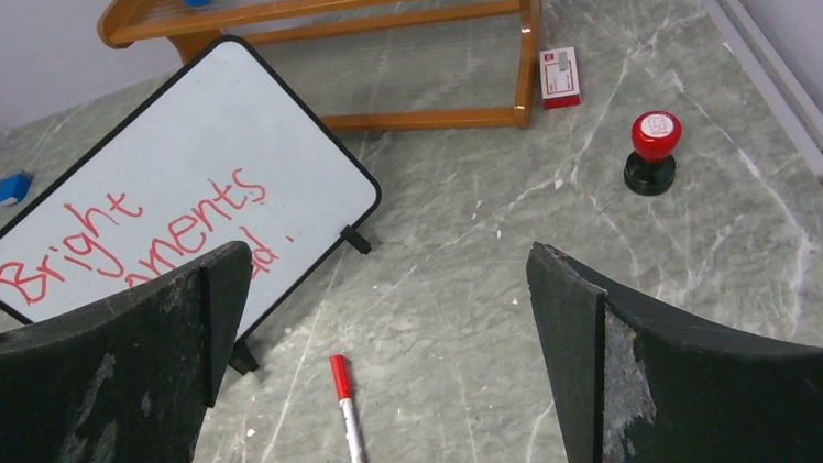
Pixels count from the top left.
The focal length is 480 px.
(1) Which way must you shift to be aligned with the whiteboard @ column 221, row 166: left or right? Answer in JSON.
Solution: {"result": "left"}
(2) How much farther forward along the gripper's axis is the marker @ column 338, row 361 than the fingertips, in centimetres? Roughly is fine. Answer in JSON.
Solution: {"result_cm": 8}
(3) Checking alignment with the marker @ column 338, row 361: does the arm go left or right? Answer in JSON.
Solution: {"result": "left"}
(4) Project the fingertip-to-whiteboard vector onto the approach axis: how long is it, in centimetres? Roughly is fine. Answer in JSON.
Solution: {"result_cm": 21}
